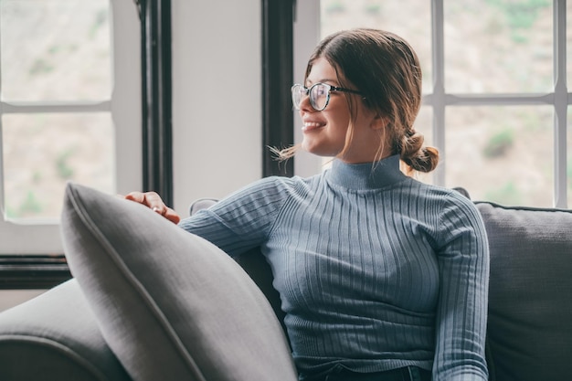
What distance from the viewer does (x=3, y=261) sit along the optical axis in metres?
1.94

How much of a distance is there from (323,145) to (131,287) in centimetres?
66

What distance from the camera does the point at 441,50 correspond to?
2.03m

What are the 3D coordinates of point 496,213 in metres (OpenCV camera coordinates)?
(0.51, 0.06, 1.44)

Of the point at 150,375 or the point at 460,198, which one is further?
the point at 460,198

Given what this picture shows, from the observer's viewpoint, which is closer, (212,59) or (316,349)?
(316,349)

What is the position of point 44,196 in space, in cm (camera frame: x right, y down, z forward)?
(-85, 2, 211)

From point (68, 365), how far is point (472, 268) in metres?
0.79

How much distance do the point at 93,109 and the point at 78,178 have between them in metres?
0.26

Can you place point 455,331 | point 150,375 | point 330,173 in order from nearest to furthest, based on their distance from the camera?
point 150,375
point 455,331
point 330,173

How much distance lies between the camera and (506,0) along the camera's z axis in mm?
2078

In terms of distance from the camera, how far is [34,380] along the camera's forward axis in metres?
0.75

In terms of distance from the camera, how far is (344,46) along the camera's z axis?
4.26ft

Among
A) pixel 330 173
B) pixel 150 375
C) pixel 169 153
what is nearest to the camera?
pixel 150 375

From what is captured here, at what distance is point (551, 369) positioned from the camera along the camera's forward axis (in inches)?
50.6

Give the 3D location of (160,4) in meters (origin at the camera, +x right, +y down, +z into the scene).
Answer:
(-0.40, -0.59, 1.89)

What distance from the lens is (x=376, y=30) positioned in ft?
4.42

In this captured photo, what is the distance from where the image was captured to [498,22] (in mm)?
2090

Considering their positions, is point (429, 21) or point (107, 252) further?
point (429, 21)

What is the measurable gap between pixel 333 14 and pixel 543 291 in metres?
1.18

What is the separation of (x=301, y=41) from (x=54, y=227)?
3.38ft

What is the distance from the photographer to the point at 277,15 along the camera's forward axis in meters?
1.91

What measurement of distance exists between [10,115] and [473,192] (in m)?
1.65
